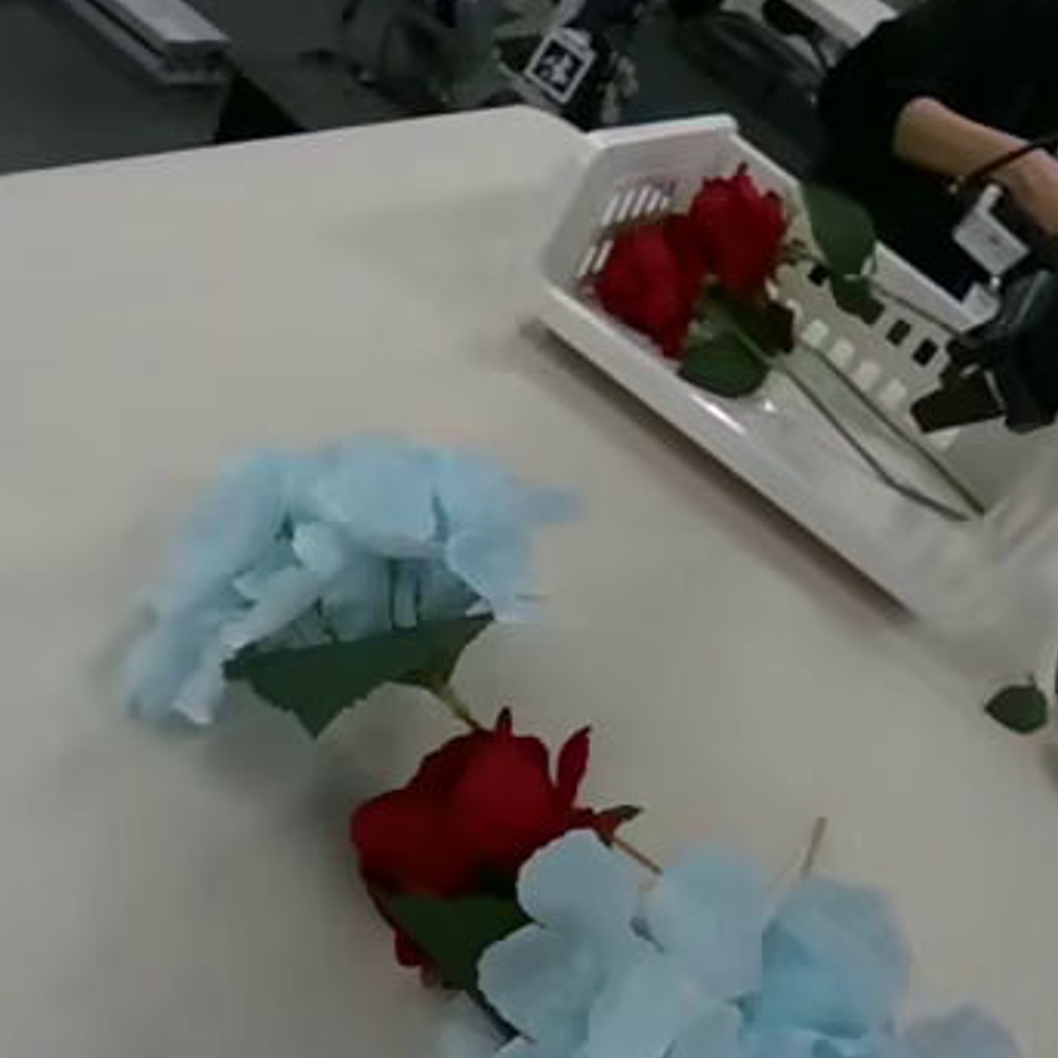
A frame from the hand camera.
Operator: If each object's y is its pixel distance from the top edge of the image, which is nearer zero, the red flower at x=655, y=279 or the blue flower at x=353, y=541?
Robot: the red flower
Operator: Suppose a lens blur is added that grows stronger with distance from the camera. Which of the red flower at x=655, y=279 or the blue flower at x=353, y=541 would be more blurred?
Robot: the red flower
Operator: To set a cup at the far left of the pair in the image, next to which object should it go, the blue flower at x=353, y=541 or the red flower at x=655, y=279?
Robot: the blue flower
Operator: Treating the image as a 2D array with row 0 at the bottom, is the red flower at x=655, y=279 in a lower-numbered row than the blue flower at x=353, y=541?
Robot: no
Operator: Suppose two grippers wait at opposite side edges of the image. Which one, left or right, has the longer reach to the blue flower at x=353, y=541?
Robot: right
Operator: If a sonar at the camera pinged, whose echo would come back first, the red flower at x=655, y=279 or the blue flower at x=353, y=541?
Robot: the blue flower
